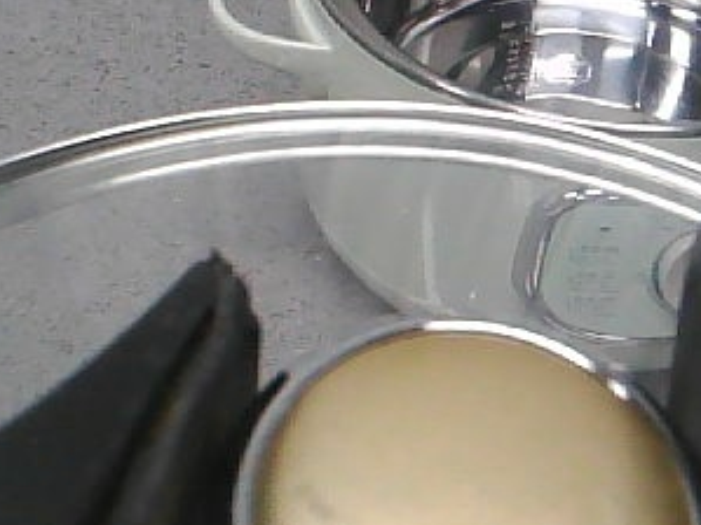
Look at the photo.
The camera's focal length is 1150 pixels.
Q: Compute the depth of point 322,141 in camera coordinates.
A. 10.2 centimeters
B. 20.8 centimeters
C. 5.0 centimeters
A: B
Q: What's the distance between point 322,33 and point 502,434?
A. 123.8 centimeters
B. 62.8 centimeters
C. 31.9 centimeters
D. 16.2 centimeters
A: C
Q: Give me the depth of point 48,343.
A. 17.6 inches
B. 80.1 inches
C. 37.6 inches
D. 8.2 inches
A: A
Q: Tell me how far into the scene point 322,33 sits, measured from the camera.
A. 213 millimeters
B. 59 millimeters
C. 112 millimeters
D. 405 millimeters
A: D
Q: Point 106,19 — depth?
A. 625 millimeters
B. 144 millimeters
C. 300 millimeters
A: A
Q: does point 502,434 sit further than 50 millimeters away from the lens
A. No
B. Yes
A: B
